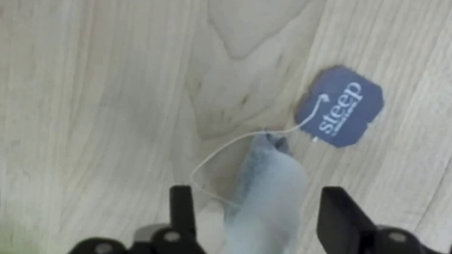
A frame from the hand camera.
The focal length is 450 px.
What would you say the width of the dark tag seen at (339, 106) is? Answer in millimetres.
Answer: 28 millimetres
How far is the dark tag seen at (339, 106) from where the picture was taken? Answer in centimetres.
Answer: 17.1 centimetres
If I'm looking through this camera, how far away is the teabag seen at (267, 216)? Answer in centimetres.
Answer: 15.6 centimetres
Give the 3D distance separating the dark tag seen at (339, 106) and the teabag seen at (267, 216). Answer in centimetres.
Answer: 5.3 centimetres
